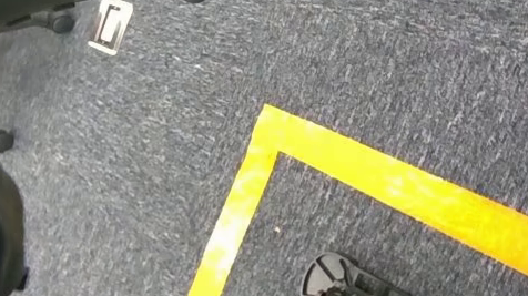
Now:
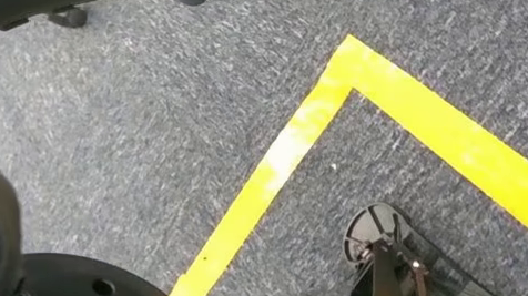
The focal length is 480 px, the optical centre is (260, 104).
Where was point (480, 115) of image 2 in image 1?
[393, 149]
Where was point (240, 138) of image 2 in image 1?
[184, 225]
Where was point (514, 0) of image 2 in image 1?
[395, 45]
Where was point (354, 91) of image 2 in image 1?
[281, 154]
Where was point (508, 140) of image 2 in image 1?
[422, 165]
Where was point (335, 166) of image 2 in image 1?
[278, 229]
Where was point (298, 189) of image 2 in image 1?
[249, 260]
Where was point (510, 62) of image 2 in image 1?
[406, 97]
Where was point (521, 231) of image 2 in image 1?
[454, 245]
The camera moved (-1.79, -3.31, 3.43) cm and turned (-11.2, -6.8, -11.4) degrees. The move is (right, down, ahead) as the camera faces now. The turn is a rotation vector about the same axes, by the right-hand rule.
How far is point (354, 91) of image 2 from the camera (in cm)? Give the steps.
Same point in image 1: (281, 154)
Lens distortion: small
With the camera's turn undone = (281, 154) rotated by (11.2, 6.8, 11.4) degrees = (337, 69)
Parallax in y = 69 - 91 = -22 px
Pixels from centre = 69 - 104 = -35 px
Depth = (focal length * move down - pixels from centre * move ahead) / parallax = (480 * (-3.31) - (-35) * 3.43) / (-22) = (-1588.8 - (-120.05)) / (-22) = -1468.75 / (-22) = 66.8 cm
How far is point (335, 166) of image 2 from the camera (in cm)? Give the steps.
Same point in image 1: (278, 229)
Lens distortion: small
With the camera's turn undone = (278, 229) rotated by (11.2, 6.8, 11.4) degrees = (318, 140)
Parallax in y = 140 - 166 = -26 px
Pixels from centre = 140 - 104 = 36 px
Depth = (focal length * move down - pixels from centre * move ahead) / parallax = (480 * (-3.31) - 36 * 3.43) / (-26) = (-1588.8 - 123.48) / (-26) = -1712.28 / (-26) = 65.9 cm
